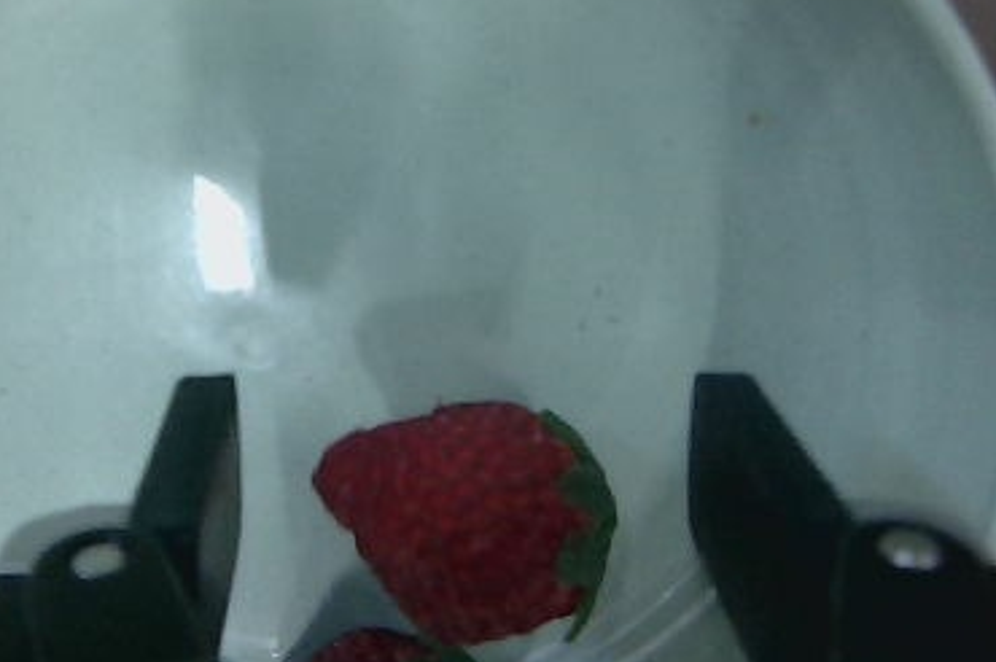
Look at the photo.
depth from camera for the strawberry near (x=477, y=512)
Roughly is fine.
about 17 centimeters

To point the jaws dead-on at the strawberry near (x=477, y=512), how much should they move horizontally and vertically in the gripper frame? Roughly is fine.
right by 0 centimeters, down by 1 centimeter

